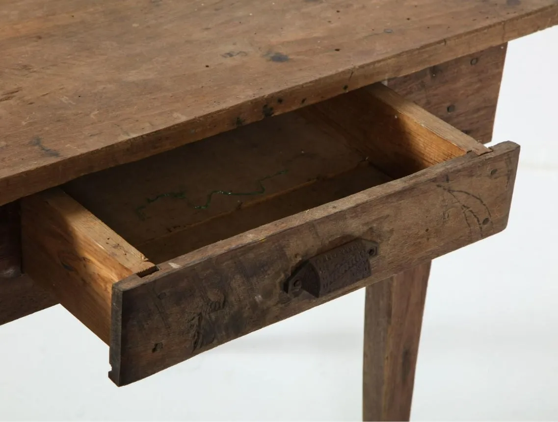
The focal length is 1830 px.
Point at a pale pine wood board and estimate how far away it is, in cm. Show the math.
Position in the image: (76, 256)
Endpoints: (31, 195), (108, 337)
Size in the image = √((108 - 31)² + (337 - 195)²) = 162 px
Real size ≈ 14.4 cm
Distance = focal length × real size / size in the image = 1830 × 14.4 / 162 = 162.7 cm
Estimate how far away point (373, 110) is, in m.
1.83
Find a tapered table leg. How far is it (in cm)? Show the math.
Position in the image: (393, 343)
Endpoints: (382, 420), (403, 271)
Size in the image = √((403 - 382)² + (420 - 271)²) = 150 px
Real size ≈ 17.9 cm
Distance = focal length × real size / size in the image = 1830 × 17.9 / 150 = 218.4 cm
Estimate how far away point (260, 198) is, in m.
1.81
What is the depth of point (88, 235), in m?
1.59
